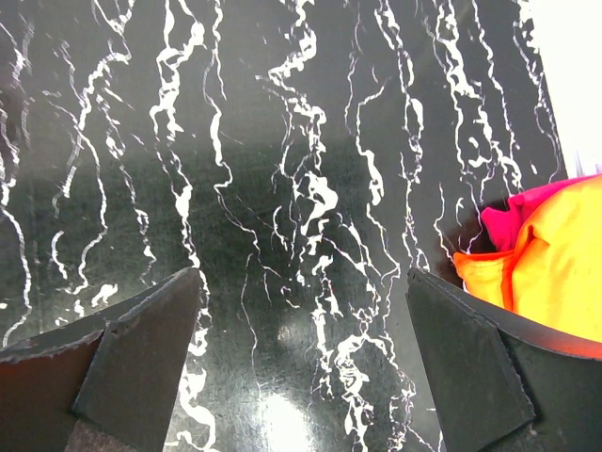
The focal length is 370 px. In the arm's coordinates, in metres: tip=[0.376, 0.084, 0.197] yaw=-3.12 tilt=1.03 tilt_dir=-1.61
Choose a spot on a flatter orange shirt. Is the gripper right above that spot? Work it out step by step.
Flatter orange shirt: pixel (546, 280)
Where the gripper would land: (284, 283)
Error right in the image ≈ 0.216 m
Error up in the image ≈ -0.001 m
Image right, in the arm's axes = (cos(yaw), sin(yaw)) = (cos(-3.12), sin(-3.12)) = (-1.000, -0.022)
Image up, in the arm's axes = (-sin(yaw), cos(yaw)) = (0.022, -1.000)
Move = error right × image right + error up × image up = 0.216 × (-1.000, -0.022) + (-0.001) × (0.022, -1.000) = (-0.216, -0.004) m
Target = tip + move = (0.376, 0.084) + (-0.216, -0.004) = (0.160, 0.080) m
Length of the move = √((-0.216)² + (-0.004)²) = 0.216 m
Lined up (within 0.02 m)? 0.216 ≥ 0.02, so no
